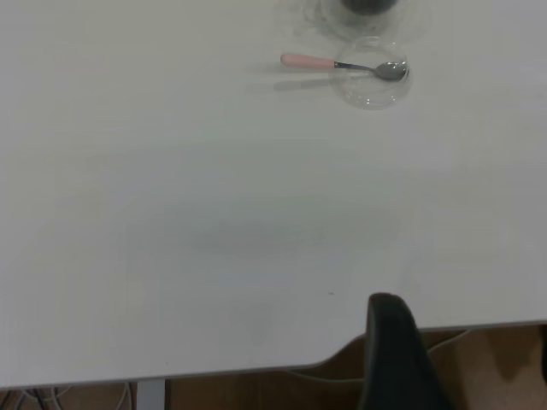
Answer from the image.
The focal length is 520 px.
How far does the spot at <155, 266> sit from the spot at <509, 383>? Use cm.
113.4 cm
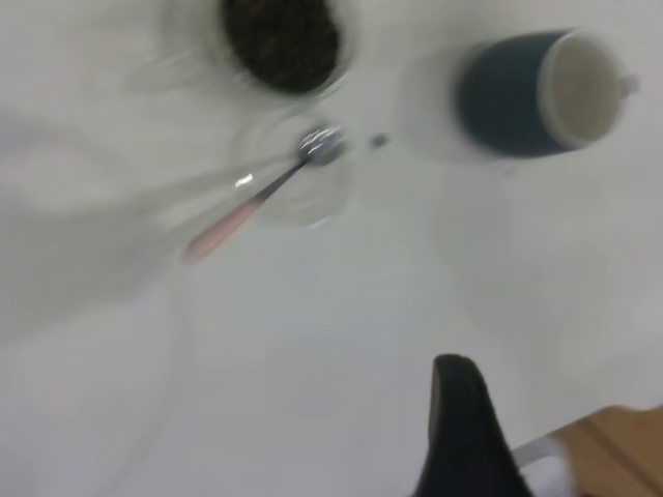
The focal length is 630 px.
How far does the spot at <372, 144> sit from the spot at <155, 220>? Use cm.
16.6 cm
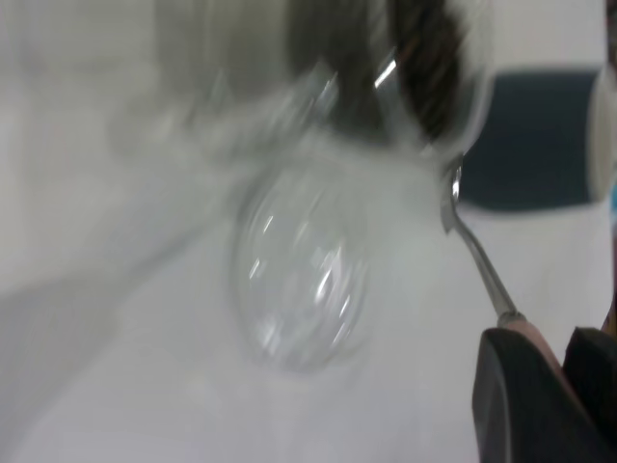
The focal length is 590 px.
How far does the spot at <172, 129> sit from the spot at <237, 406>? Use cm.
11.3 cm
